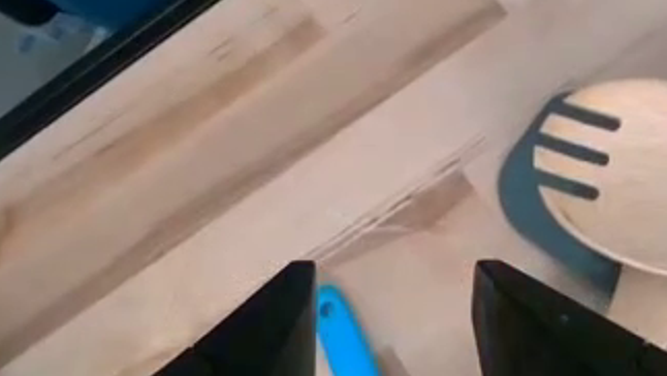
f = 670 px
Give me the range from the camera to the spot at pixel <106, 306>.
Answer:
From the viewpoint of this photo, the spot at pixel <106, 306> is 30.5 cm away.
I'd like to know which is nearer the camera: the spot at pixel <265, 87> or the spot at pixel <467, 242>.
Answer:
Between the spot at pixel <265, 87> and the spot at pixel <467, 242>, the one closer to the camera is the spot at pixel <467, 242>.
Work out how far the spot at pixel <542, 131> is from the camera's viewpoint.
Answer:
The camera is separated from the spot at pixel <542, 131> by 23.0 cm.
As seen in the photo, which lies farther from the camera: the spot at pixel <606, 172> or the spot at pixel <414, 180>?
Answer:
Comparing the spot at pixel <414, 180> and the spot at pixel <606, 172>, the more distant object is the spot at pixel <414, 180>.
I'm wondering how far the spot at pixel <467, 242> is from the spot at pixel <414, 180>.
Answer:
The distance from the spot at pixel <414, 180> to the spot at pixel <467, 242> is 3.4 cm.
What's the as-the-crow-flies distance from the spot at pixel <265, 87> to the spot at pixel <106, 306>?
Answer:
The straight-line distance between the spot at pixel <265, 87> and the spot at pixel <106, 306> is 12.3 cm.
